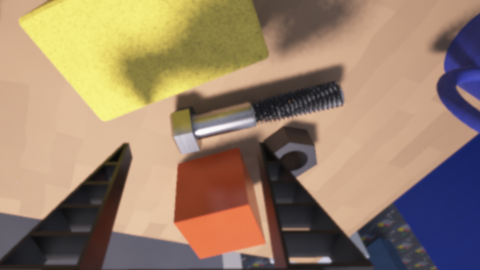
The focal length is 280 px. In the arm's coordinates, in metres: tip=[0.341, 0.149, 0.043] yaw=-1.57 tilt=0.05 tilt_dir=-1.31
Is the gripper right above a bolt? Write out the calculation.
Bolt: at (250, 114)
Where the gripper would land: (194, 85)
Offset right in the picture: about 0.038 m
Offset up in the picture: about -0.011 m
Picture right, in the arm's axes = (cos(yaw), sin(yaw)) = (cos(-1.57), sin(-1.57)) = (0.001, -1.000)
Picture up, in the arm's axes = (-sin(yaw), cos(yaw)) = (1.000, 0.001)
Move = offset right * picture right + offset up * picture up = 0.038 * (0.001, -1.000) + (-0.011) * (1.000, 0.001) = (-0.011, -0.038) m
Goal = tip + move = (0.341, 0.149) + (-0.011, -0.038) = (0.330, 0.111) m
Length of the move = sqrt((-0.011)^2 + (-0.038)^2) = 0.040 m
Lined up (within 0.02 m)? 0.040 >= 0.02, so no
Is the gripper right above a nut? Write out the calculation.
Nut: at (292, 142)
Where the gripper would land: (194, 85)
Offset right in the picture: about 0.075 m
Offset up in the picture: about -0.043 m
Picture right, in the arm's axes = (cos(yaw), sin(yaw)) = (cos(-1.57), sin(-1.57)) = (0.001, -1.000)
Picture up, in the arm's axes = (-sin(yaw), cos(yaw)) = (1.000, 0.001)
Move = offset right * picture right + offset up * picture up = 0.075 * (0.001, -1.000) + (-0.043) * (1.000, 0.001) = (-0.043, -0.075) m
Goal = tip + move = (0.341, 0.149) + (-0.043, -0.075) = (0.298, 0.074) m
Length of the move = sqrt((-0.043)^2 + (-0.075)^2) = 0.086 m
Lined up (within 0.02 m)? 0.086 >= 0.02, so no
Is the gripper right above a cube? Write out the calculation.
Cube: at (217, 205)
Where the gripper would land: (194, 85)
Offset right in the picture: about 0.014 m
Offset up in the picture: about -0.072 m
Picture right, in the arm's axes = (cos(yaw), sin(yaw)) = (cos(-1.57), sin(-1.57)) = (0.001, -1.000)
Picture up, in the arm's axes = (-sin(yaw), cos(yaw)) = (1.000, 0.001)
Move = offset right * picture right + offset up * picture up = 0.014 * (0.001, -1.000) + (-0.072) * (1.000, 0.001) = (-0.072, -0.014) m
Goal = tip + move = (0.341, 0.149) + (-0.072, -0.014) = (0.269, 0.135) m
Length of the move = sqrt((-0.072)^2 + (-0.014)^2) = 0.073 m
Lined up (within 0.02 m)? 0.073 >= 0.02, so no
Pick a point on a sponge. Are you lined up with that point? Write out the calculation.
Sponge: at (153, 23)
Where the gripper would land: (194, 85)
Offset right in the picture: about -0.019 m
Offset up in the picture: about 0.059 m
Picture right, in the arm's axes = (cos(yaw), sin(yaw)) = (cos(-1.57), sin(-1.57)) = (0.001, -1.000)
Picture up, in the arm's axes = (-sin(yaw), cos(yaw)) = (1.000, 0.001)
Move = offset right * picture right + offset up * picture up = -0.019 * (0.001, -1.000) + 0.059 * (1.000, 0.001) = (0.059, 0.019) m
Goal = tip + move = (0.341, 0.149) + (0.059, 0.019) = (0.400, 0.168) m
Length of the move = sqrt(0.059^2 + 0.019^2) = 0.062 m
Lined up (within 0.02 m)? 0.062 >= 0.02, so no
